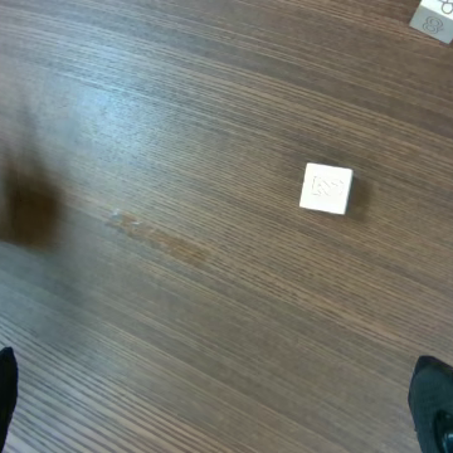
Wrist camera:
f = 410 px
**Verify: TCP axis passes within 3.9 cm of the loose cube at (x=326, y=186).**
No.

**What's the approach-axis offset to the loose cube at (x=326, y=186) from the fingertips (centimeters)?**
19.0 cm.

